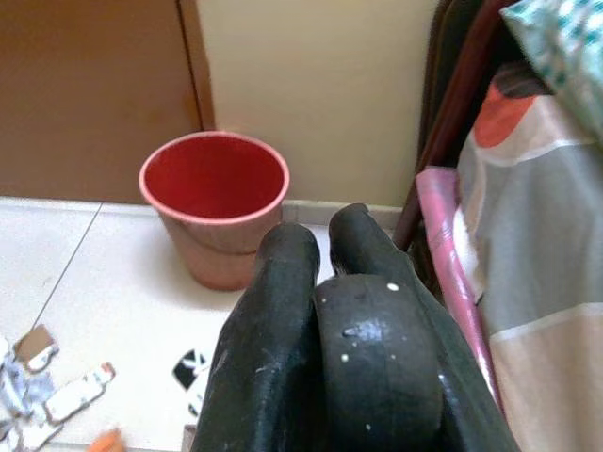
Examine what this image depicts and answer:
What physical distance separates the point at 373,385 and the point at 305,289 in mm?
20

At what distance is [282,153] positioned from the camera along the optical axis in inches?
35.23

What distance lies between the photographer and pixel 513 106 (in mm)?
506

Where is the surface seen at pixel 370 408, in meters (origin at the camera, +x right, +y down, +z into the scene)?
(0.012, 0.032, 0.066)

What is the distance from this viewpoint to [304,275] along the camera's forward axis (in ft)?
0.236

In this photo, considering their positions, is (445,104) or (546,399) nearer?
(546,399)

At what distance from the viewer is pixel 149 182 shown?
772 millimetres

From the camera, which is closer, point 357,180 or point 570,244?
point 570,244

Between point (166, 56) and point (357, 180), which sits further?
point (357, 180)

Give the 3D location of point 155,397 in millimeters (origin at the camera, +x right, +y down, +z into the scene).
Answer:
(-284, 345, 748)

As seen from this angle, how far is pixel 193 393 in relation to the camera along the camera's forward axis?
0.757 meters

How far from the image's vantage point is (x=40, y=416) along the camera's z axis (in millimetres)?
710

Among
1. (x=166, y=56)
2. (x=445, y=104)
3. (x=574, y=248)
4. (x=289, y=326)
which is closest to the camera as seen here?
(x=289, y=326)

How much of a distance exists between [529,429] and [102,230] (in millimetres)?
985

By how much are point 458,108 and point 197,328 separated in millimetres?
672

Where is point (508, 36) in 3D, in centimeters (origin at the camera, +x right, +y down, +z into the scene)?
(28.3, -25.2, 53.8)

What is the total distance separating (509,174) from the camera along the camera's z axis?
0.495 m

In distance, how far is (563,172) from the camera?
41.0 centimetres

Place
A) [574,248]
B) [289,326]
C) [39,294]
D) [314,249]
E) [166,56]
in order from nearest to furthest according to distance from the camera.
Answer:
[289,326] → [314,249] → [574,248] → [166,56] → [39,294]

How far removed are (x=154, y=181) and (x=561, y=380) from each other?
729mm

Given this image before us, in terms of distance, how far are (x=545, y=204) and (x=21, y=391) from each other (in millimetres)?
920

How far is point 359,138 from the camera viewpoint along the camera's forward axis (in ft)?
2.776

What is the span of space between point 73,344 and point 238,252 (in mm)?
402
